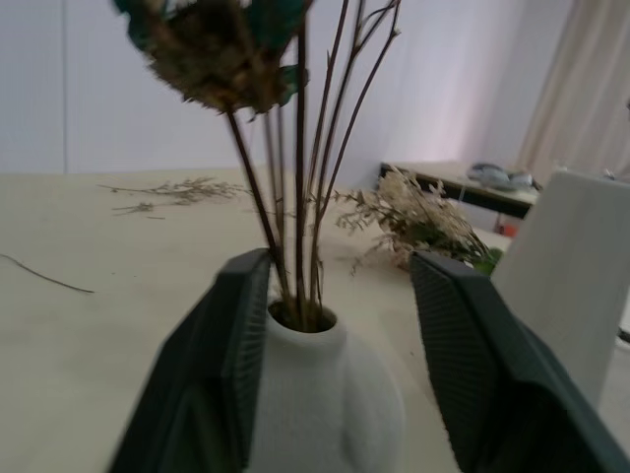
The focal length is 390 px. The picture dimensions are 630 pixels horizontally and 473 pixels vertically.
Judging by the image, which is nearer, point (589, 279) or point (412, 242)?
point (589, 279)

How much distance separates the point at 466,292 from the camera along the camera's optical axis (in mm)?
73

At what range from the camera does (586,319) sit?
181mm

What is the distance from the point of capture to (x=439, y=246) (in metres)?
0.403

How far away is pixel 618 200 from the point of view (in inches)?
6.78

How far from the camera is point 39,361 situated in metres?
0.206

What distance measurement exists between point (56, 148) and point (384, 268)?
465mm

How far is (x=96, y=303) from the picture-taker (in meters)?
0.270

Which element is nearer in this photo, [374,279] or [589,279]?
[589,279]

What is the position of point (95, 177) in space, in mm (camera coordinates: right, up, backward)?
(-314, 87, -556)

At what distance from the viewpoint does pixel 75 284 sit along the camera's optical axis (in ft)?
0.944

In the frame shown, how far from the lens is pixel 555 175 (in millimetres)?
192

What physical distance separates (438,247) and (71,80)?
0.510 metres

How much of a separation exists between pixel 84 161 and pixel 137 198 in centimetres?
12.8

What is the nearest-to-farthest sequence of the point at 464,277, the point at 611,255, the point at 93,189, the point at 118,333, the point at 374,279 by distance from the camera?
1. the point at 464,277
2. the point at 611,255
3. the point at 118,333
4. the point at 374,279
5. the point at 93,189

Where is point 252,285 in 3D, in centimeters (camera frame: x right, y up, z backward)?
(-1.2, -0.9, -7.7)

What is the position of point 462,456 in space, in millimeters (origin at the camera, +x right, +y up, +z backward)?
(29, -42, -74)

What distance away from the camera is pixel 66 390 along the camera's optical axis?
191 millimetres

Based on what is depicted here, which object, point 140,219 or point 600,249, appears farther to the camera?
point 140,219

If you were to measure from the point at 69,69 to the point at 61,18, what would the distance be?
2.31 inches

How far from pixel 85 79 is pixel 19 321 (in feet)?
1.345

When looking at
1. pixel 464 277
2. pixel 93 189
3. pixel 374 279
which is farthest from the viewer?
pixel 93 189

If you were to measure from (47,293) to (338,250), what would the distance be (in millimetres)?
289
